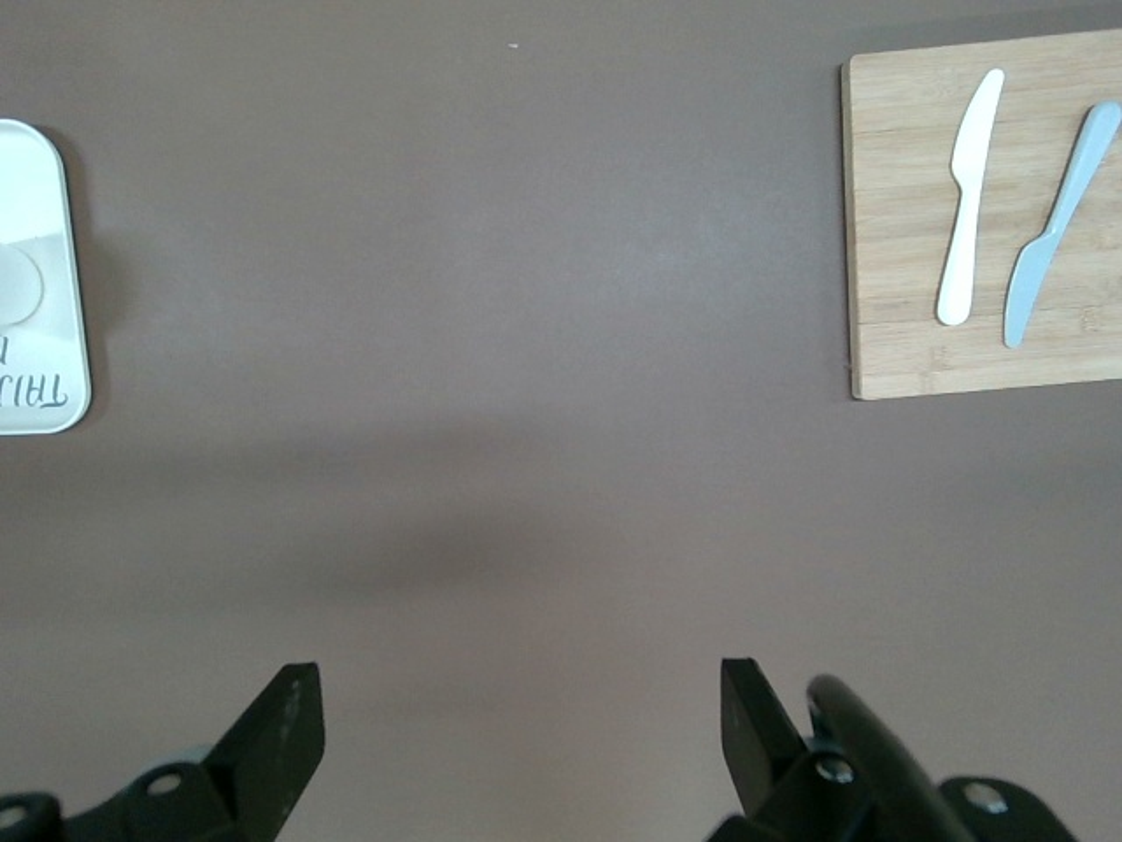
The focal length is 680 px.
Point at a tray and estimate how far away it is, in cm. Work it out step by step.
Position in the image: (53, 351)
Opposite edges: (46, 137), (46, 434)
Span in pixels = 434 − 137 = 297 px
True span ≈ 21.1 cm
Distance from the camera = focal length × true span / span in pixels = 680 × 21.1 / 297 = 48.3 cm
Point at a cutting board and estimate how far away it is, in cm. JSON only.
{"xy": [894, 264], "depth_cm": 47.9}
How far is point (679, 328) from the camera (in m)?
0.499
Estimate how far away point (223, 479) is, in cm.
51.2
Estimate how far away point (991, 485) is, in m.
0.515
